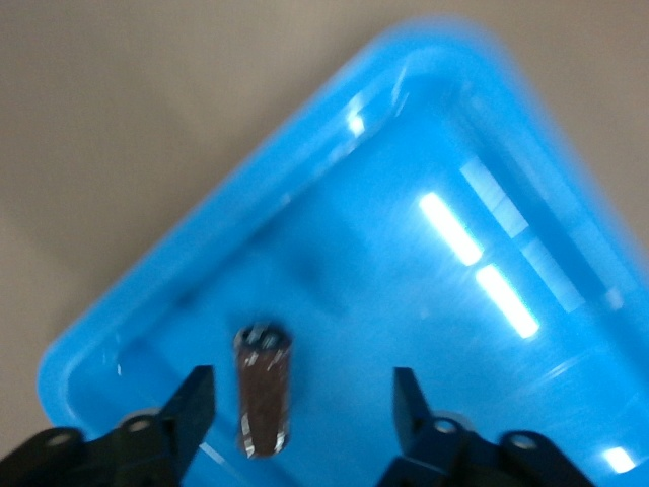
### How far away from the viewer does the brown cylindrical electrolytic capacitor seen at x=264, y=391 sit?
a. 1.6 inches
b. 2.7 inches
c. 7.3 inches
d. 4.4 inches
c. 7.3 inches

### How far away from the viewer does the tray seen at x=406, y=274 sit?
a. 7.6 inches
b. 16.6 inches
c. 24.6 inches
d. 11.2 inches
a. 7.6 inches

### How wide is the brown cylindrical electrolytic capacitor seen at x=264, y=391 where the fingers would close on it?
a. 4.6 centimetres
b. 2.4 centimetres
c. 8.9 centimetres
b. 2.4 centimetres

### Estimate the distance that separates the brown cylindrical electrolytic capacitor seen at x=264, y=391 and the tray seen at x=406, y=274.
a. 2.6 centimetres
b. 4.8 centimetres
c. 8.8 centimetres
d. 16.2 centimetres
c. 8.8 centimetres

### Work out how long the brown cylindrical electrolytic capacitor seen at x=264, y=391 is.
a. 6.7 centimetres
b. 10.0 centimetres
a. 6.7 centimetres

